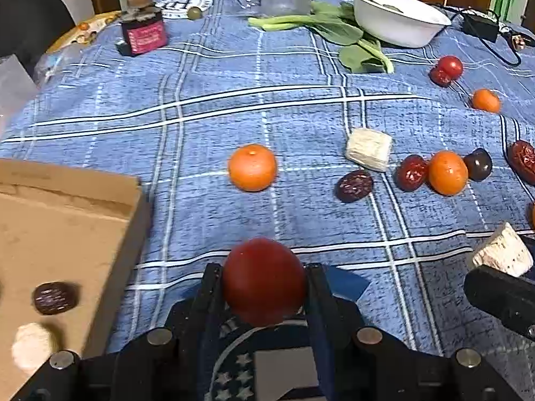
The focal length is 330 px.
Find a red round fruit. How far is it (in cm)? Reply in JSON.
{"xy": [264, 284], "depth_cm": 10.3}
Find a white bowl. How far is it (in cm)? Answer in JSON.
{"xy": [398, 19], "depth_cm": 34.1}
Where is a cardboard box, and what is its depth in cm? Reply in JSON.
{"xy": [13, 226], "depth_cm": 19.8}
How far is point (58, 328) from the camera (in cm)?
15.2
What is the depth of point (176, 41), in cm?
41.2
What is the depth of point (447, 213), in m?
0.211
